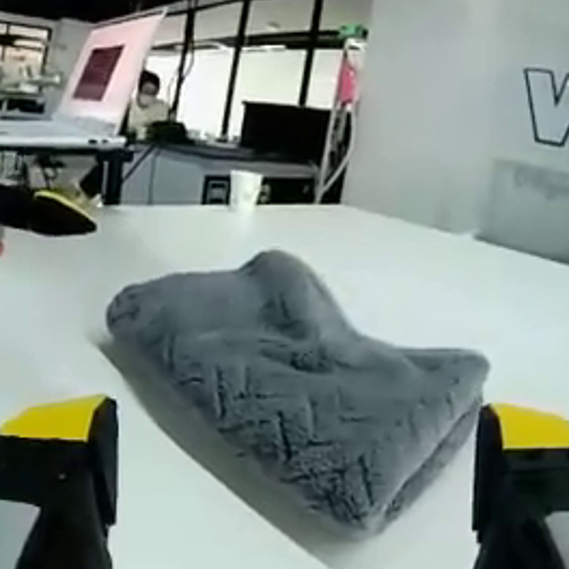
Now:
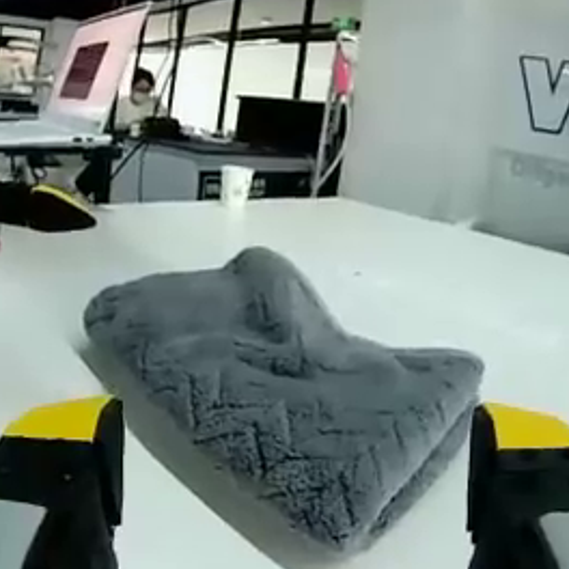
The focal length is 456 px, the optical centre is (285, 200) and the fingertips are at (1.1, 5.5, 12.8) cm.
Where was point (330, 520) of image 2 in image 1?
[351, 500]
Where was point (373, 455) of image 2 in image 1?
[390, 442]
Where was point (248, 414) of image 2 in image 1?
[273, 404]
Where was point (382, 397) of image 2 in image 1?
[396, 390]
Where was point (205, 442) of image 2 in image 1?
[231, 430]
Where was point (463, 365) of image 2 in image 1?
[470, 363]
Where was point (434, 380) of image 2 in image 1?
[443, 377]
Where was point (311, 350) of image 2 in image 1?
[329, 347]
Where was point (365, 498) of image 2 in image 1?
[383, 480]
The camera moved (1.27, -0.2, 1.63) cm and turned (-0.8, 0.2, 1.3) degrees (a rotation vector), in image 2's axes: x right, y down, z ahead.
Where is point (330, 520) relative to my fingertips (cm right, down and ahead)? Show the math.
In image 1: (351, 500)
Lens distortion: too large to triangulate
Depth ~ 15.0 cm
Right of the camera ~ 1.8 cm
Down from the camera ~ 12.9 cm
Offset = (right, down, depth) - fingertips = (1.8, 12.9, 15.0) - (1.1, 5.5, 12.8) = (0.7, 7.4, 2.2) cm
Between the fingers? no
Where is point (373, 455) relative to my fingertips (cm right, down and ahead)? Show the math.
In image 1: (390, 442)
Lens distortion: too large to triangulate
Depth ~ 17.6 cm
Right of the camera ~ 3.9 cm
Down from the camera ~ 11.3 cm
Offset = (right, down, depth) - fingertips = (3.9, 11.3, 17.6) - (1.1, 5.5, 12.8) = (2.8, 5.8, 4.8) cm
Between the fingers? no
